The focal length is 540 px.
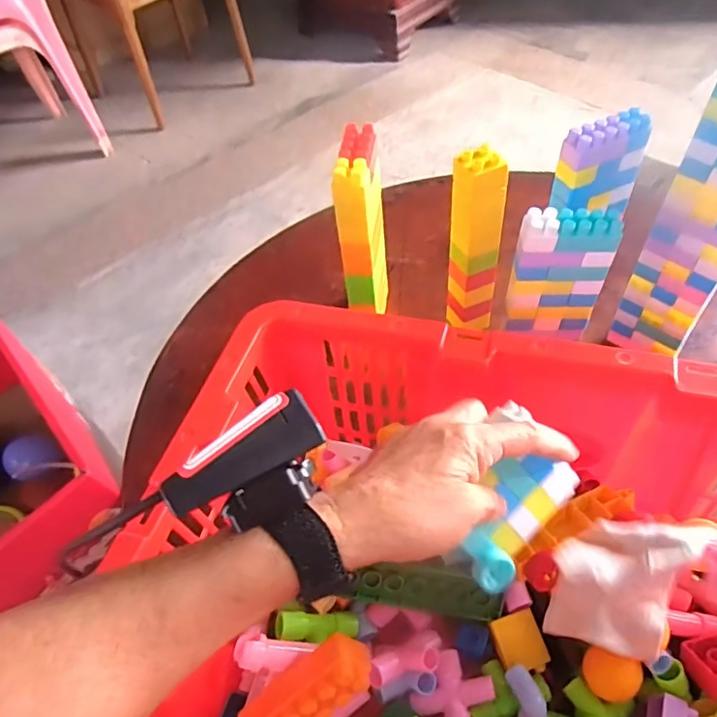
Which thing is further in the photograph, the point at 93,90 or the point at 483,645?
the point at 93,90

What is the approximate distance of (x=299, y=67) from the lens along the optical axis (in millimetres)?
2166

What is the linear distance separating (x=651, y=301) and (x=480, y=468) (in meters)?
0.338

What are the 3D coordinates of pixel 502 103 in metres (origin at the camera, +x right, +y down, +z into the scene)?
(0.507, -0.872, 1.945)

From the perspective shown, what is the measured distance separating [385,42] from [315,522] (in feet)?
7.236

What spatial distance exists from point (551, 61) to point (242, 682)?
90.29 inches

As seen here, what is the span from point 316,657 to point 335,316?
0.230m

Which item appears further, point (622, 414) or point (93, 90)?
point (93, 90)

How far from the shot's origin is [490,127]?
184.9 cm

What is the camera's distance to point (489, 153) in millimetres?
429

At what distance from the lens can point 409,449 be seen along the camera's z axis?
0.267m

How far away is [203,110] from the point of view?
6.505 ft

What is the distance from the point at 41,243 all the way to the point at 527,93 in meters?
1.626

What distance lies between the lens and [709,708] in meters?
0.294

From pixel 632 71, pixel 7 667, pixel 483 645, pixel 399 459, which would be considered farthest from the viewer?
pixel 632 71

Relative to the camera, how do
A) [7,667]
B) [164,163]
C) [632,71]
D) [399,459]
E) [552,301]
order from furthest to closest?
1. [632,71]
2. [164,163]
3. [552,301]
4. [399,459]
5. [7,667]

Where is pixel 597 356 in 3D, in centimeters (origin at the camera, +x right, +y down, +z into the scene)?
(15.8, -0.1, 34.6)

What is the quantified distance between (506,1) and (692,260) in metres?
2.393

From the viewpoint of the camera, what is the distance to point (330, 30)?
7.080ft

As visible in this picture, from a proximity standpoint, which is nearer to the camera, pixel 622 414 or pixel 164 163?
pixel 622 414

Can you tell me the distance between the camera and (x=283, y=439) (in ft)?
0.776

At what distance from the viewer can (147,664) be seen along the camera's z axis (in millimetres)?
213

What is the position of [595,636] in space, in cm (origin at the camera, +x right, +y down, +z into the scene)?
(14.2, 16.7, 29.5)
